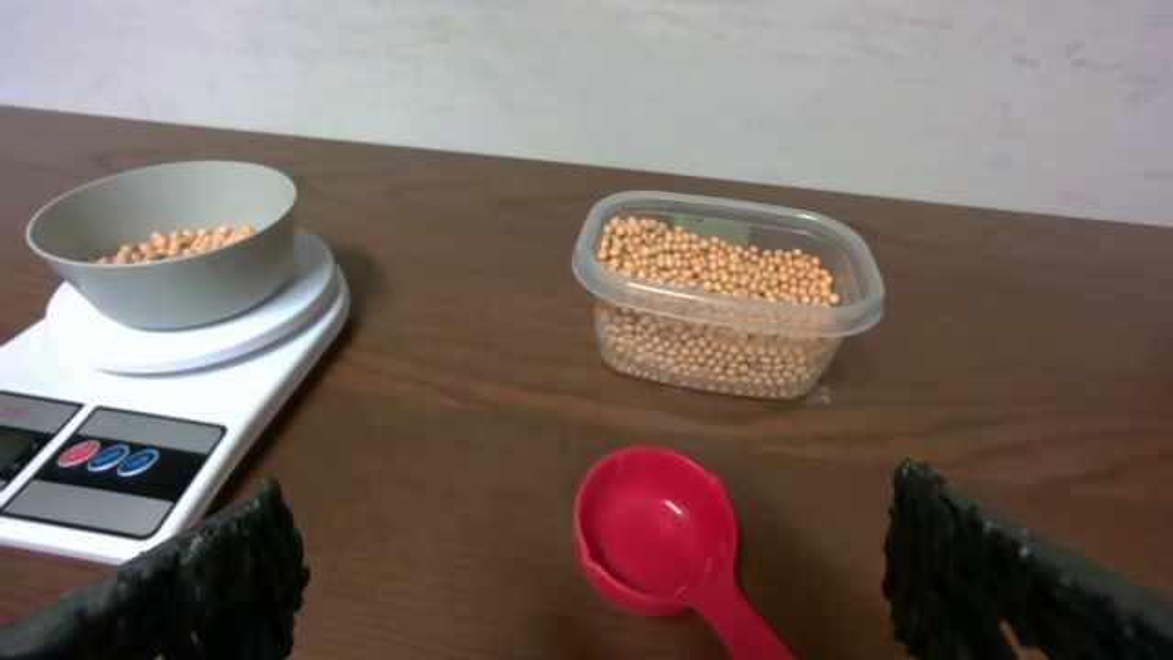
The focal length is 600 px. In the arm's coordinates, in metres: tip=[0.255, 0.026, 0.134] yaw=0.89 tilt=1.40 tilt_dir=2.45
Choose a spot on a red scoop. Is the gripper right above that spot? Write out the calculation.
Red scoop: pixel (653, 512)
Going straight down, the gripper lands: below the picture
Error right in the picture: about 0.037 m
Error up in the picture: about 0.111 m
Picture right, in the arm's axes = (cos(yaw), sin(yaw)) = (cos(0.89), sin(0.89)) = (0.629, 0.777)
Picture up, in the arm's axes = (-sin(yaw), cos(yaw)) = (-0.777, 0.629)
Move = error right * picture right + error up * picture up = 0.037 * (0.629, 0.777) + 0.111 * (-0.777, 0.629) = (-0.063, 0.099) m
Target = tip + move = (0.255, 0.026) + (-0.063, 0.099) = (0.192, 0.125) m
Length of the move = sqrt((-0.063)^2 + 0.099^2) = 0.117 m
Lined up (within 0.02 m)? 0.117 >= 0.02, so no
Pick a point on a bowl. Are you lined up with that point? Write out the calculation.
Bowl: pixel (180, 292)
Going straight down, the gripper lands: below the picture
Error right in the picture: about -0.187 m
Error up in the picture: about 0.179 m
Picture right, in the arm's axes = (cos(yaw), sin(yaw)) = (cos(0.89), sin(0.89)) = (0.629, 0.777)
Picture up, in the arm's axes = (-sin(yaw), cos(yaw)) = (-0.777, 0.629)
Move = error right * picture right + error up * picture up = -0.187 * (0.629, 0.777) + 0.179 * (-0.777, 0.629) = (-0.257, -0.033) m
Target = tip + move = (0.255, 0.026) + (-0.257, -0.033) = (-0.002, -0.007) m
Length of the move = sqrt((-0.257)^2 + (-0.033)^2) = 0.259 m
Lined up (within 0.02 m)? 0.259 >= 0.02, so no
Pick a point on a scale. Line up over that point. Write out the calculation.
Scale: pixel (140, 409)
Going straight down, the gripper lands: below the picture
Error right in the picture: about -0.203 m
Error up in the picture: about 0.146 m
Picture right, in the arm's axes = (cos(yaw), sin(yaw)) = (cos(0.89), sin(0.89)) = (0.629, 0.777)
Picture up, in the arm's axes = (-sin(yaw), cos(yaw)) = (-0.777, 0.629)
Move = error right * picture right + error up * picture up = -0.203 * (0.629, 0.777) + 0.146 * (-0.777, 0.629) = (-0.241, -0.066) m
Target = tip + move = (0.255, 0.026) + (-0.241, -0.066) = (0.014, -0.040) m
Length of the move = sqrt((-0.241)^2 + (-0.066)^2) = 0.250 m
Lined up already (within 0.02 m)? 0.250 >= 0.02, so no
